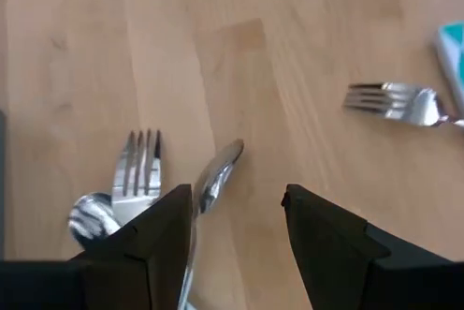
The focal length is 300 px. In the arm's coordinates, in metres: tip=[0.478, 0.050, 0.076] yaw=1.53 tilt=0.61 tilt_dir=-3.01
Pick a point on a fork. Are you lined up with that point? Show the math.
Fork: pixel (137, 171)
Where the gripper would land if lowered straight down: (248, 207)
Gap right in the picture ≈ -0.071 m
Gap up in the picture ≈ 0.023 m
Picture right, in the arm's axes = (cos(yaw), sin(yaw)) = (cos(1.53), sin(1.53)) = (0.041, 0.999)
Picture up, in the arm's axes = (-sin(yaw), cos(yaw)) = (-0.999, 0.041)
Move = gap right × picture right + gap up × picture up = -0.071 × (0.041, 0.999) + 0.023 × (-0.999, 0.041) = (-0.026, -0.070) m
Target = tip + move = (0.478, 0.050) + (-0.026, -0.070) = (0.452, -0.020) m
Distance to move = √((-0.026)² + (-0.070)²) = 0.075 m
Lined up (within 0.02 m)? 0.075 ≥ 0.02, so no
